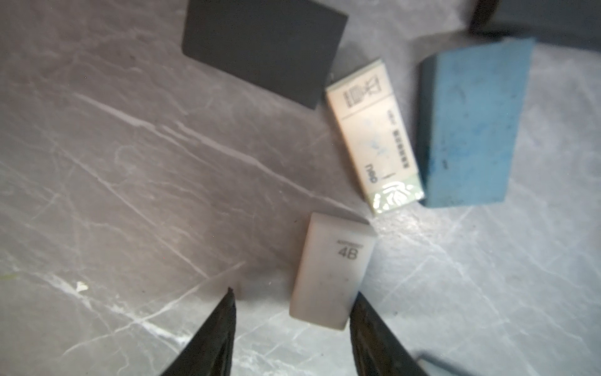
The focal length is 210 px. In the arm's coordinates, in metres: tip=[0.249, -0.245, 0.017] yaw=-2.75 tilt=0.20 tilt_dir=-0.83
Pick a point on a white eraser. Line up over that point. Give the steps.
White eraser: at (332, 273)
Going straight down, the gripper lands at: (294, 303)
Offset right in the image ≈ 0.015 m
Offset up in the image ≈ 0.022 m
Image right, in the arm's axes = (cos(yaw), sin(yaw)) = (cos(-2.75), sin(-2.75)) = (-0.924, -0.382)
Image up, in the arm's axes = (-sin(yaw), cos(yaw)) = (0.382, -0.924)
Move = offset right × image right + offset up × image up = 0.015 × (-0.924, -0.382) + 0.022 × (0.382, -0.924) = (-0.005, -0.026) m
Target = tip + move = (0.249, -0.245) + (-0.005, -0.026) = (0.244, -0.271) m
Length of the move = √((-0.005)² + (-0.026)²) = 0.026 m
Already lined up (within 0.02 m)? 0.026 ≥ 0.02, so no
